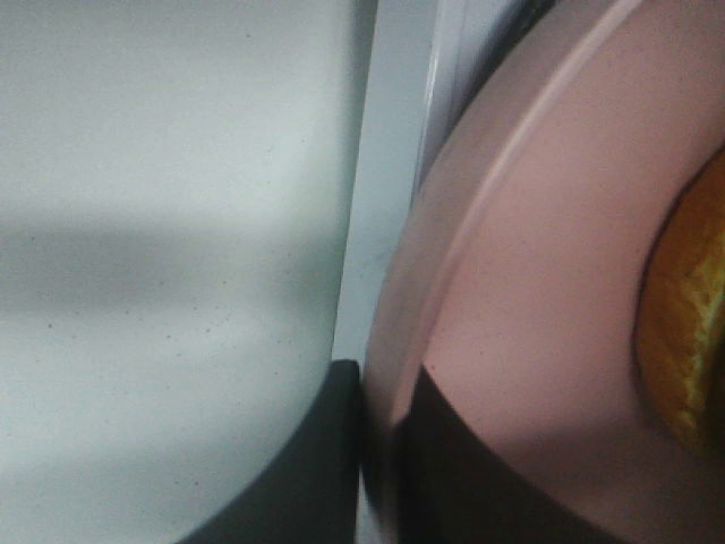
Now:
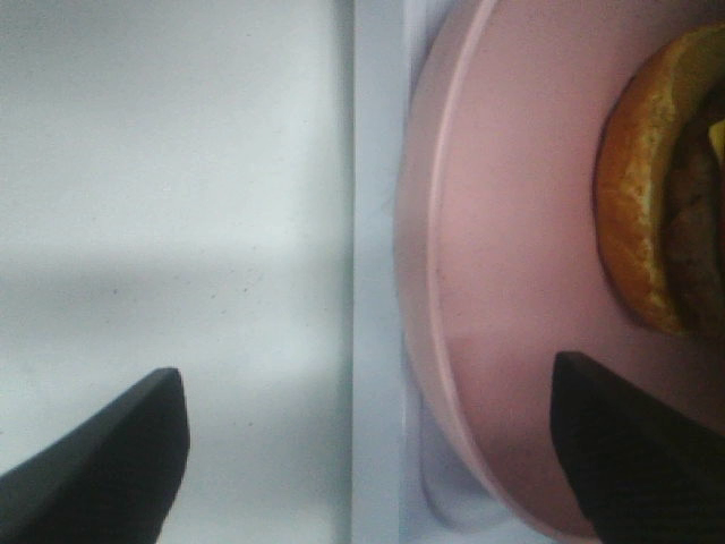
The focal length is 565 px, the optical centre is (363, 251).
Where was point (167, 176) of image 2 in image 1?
[119, 200]
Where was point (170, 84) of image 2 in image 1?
[133, 92]
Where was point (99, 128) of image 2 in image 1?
[39, 139]
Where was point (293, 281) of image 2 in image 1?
[261, 327]
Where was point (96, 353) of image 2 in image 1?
[13, 402]
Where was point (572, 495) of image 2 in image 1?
on the gripper
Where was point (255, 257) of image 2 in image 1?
[218, 298]
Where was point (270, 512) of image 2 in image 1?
out of view
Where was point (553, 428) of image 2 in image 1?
on the gripper
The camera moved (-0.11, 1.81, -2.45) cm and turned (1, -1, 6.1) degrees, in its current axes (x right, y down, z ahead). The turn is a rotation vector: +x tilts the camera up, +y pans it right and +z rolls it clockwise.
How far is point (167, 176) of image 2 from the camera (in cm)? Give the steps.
Match in image 1: (119, 200)
Lens distortion: small
With the camera's turn undone = (119, 200) rotated by (-1, 1, -6.1) degrees = (127, 236)
Disparity in y = 236 - 176 = 60 px
Pixels from centre = 236 - 251 = -15 px
Depth = (focal length * move down - pixels from centre * move ahead) / disparity = (565 * 1.81 - (-15) * (-2.45)) / 60 = (1022.65 - 36.75) / 60 = 985.9 / 60 = 16.4 cm
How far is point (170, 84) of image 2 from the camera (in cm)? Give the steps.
Match in image 1: (133, 92)
Lens distortion: small
With the camera's turn undone = (133, 92) rotated by (-1, 1, -6.1) degrees = (131, 128)
Disparity in y = 128 - 84 = 44 px
Pixels from centre = 128 - 251 = -123 px
Depth = (focal length * move down - pixels from centre * move ahead) / disparity = (565 * 1.81 - (-123) * (-2.45)) / 44 = (1022.65 - 301.35) / 44 = 721.3 / 44 = 16.4 cm
